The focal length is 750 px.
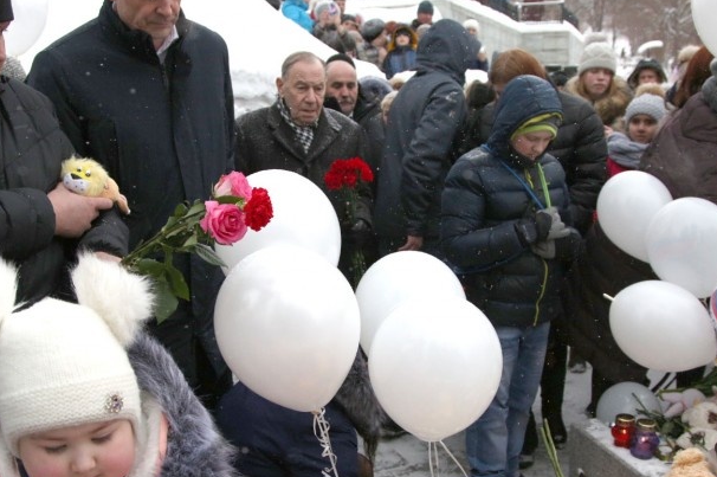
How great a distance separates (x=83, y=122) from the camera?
2.42m

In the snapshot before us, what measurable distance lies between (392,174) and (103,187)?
2469 mm

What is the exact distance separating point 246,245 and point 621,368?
238 cm

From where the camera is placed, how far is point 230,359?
2.04 m

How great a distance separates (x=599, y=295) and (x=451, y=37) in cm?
159

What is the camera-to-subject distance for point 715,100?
3321mm

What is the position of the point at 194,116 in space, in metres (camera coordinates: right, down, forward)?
(-0.56, -0.41, 2.55)

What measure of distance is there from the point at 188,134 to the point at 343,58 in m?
2.62

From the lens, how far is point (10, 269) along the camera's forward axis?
57.1 inches

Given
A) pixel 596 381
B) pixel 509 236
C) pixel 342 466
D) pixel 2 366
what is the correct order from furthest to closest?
pixel 596 381, pixel 509 236, pixel 342 466, pixel 2 366

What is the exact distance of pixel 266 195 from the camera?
1.86 m

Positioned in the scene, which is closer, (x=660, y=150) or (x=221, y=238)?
(x=221, y=238)

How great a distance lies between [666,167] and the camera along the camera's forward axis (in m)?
3.45

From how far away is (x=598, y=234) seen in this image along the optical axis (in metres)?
3.94

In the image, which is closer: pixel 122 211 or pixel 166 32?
pixel 122 211

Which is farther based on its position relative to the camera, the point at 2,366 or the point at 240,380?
the point at 240,380

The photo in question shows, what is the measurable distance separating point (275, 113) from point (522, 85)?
1320mm

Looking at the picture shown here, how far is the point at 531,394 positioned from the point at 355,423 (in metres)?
1.46

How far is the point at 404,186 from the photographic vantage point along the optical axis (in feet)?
12.9

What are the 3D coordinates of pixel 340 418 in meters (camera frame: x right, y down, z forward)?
(-0.06, 0.55, 2.27)

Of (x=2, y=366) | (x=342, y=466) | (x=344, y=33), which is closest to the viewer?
(x=2, y=366)

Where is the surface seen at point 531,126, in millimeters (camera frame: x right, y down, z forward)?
(714, -461, 3125)

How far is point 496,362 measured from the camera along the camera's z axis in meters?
2.20
